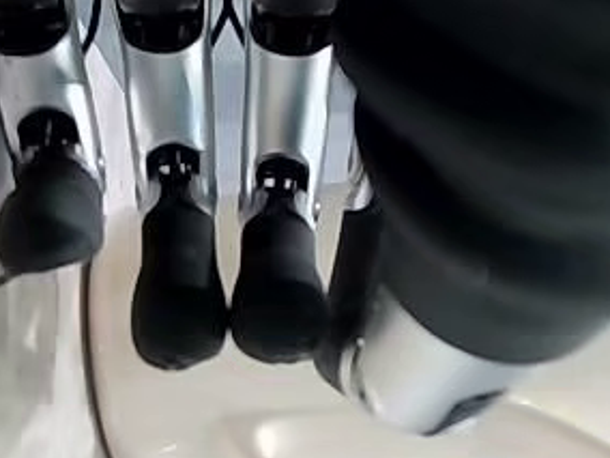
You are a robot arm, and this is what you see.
From where the picture was taken, point [366, 76] is about 6 cm away.
The camera sees point [439, 287] at a depth of 7 cm.
Looking at point [396, 265] and point [52, 190], the one further back is point [52, 190].
The photo places point [437, 340] at a depth of 8 cm.
The camera sees point [157, 241] at a depth of 13 cm.
The distance separating point [439, 287] and point [245, 194] is roughly 8 cm.
The camera sees point [245, 194] at a depth of 15 cm.
